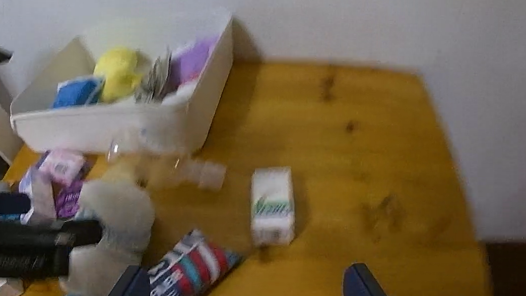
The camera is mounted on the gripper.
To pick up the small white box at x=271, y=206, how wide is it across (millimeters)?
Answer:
39
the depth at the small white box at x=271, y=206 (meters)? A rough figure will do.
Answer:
0.28
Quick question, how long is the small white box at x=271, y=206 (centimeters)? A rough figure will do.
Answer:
7
